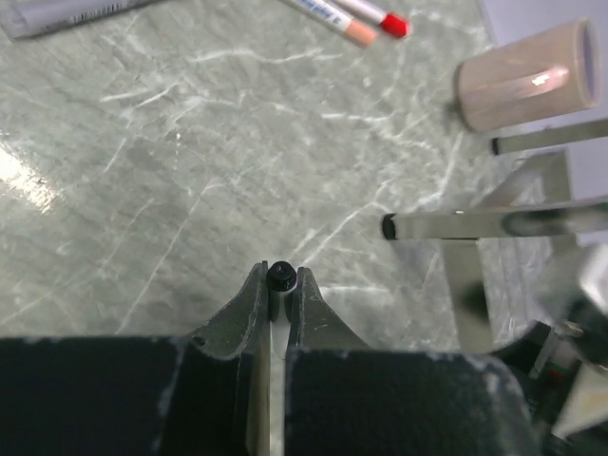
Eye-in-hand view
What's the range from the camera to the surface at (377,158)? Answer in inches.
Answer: around 12.5 in
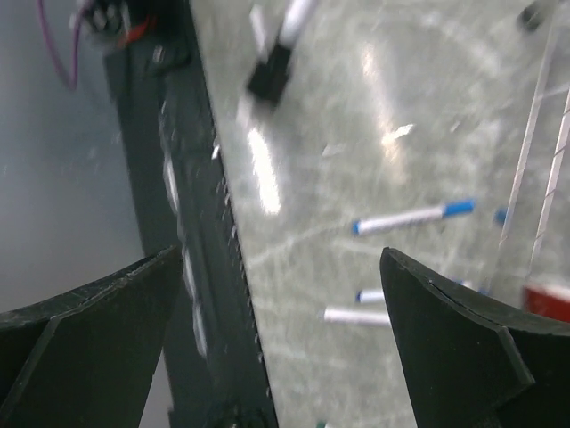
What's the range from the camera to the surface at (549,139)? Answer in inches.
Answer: around 13.7 in
